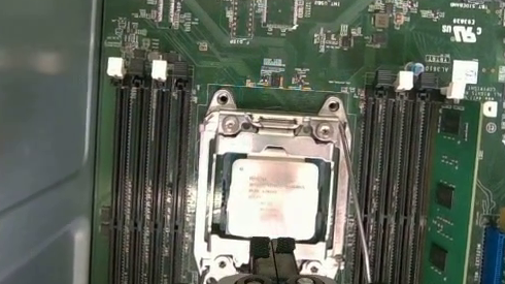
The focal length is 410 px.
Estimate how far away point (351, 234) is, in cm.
20.8
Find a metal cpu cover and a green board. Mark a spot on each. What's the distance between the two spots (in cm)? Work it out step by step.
Metal cpu cover: pixel (274, 175), depth: about 19.9 cm
Green board: pixel (285, 50), depth: about 20.6 cm
Difference in the image plane: about 6.2 cm
Depth difference = 20.6 - 19.9 = 0.7 cm
Distance = sqrt(difference in the image plane^2 + depth difference^2) = sqrt(6.2^2 + 0.7^2) = 6.2 cm
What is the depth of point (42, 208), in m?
0.16
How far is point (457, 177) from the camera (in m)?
0.18
